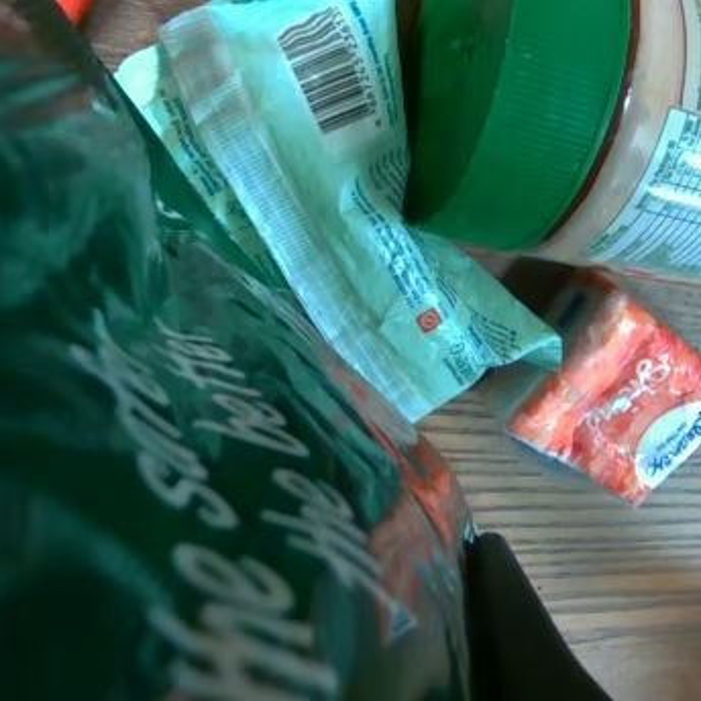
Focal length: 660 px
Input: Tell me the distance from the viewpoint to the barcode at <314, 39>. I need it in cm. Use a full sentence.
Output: The z-distance from the camera to the barcode at <314, 39> is 12.9 cm.
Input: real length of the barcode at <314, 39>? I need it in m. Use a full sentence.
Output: The estimate for the length of the barcode at <314, 39> is 0.022 m.
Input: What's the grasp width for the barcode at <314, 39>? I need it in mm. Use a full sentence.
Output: The real width of the barcode at <314, 39> is roughly 13 mm.
